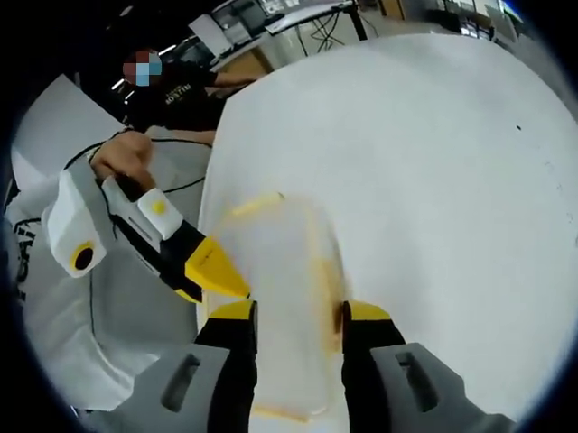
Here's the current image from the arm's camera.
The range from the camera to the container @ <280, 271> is twenty-one centimetres.
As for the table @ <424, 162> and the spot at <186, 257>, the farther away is the table @ <424, 162>.
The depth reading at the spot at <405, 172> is nineteen centimetres.
